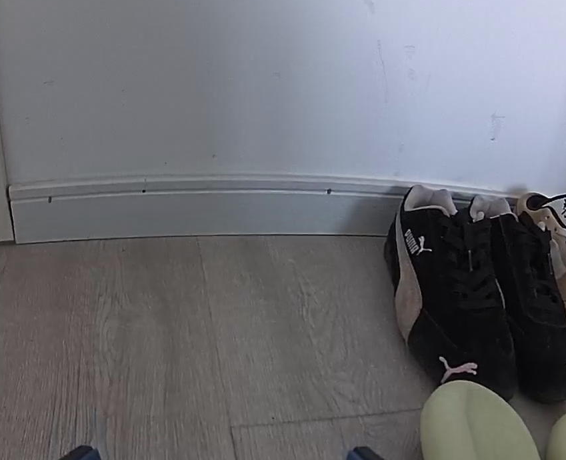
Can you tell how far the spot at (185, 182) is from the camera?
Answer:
47.7 centimeters
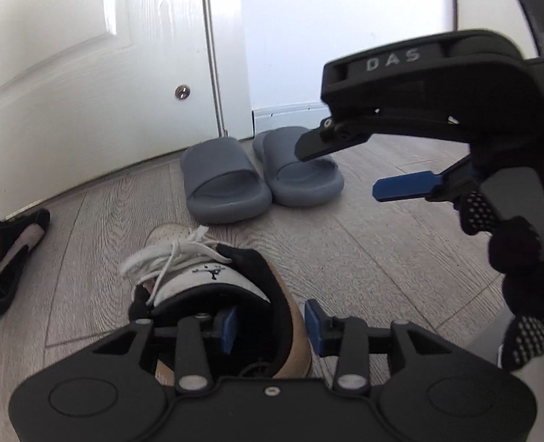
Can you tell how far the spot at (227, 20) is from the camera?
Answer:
40.8 centimeters
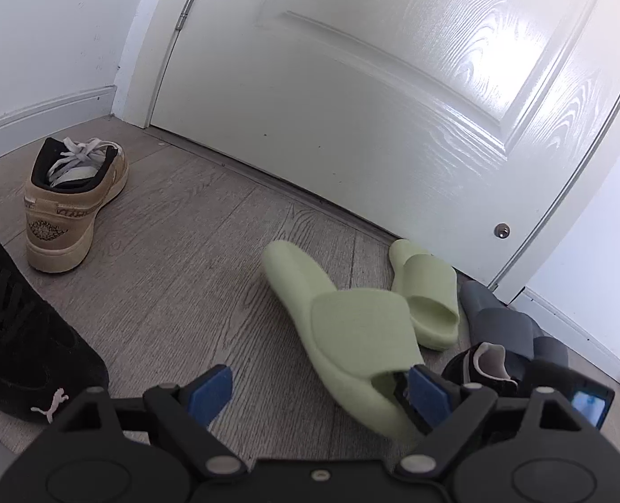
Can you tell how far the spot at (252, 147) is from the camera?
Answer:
55.5 centimeters
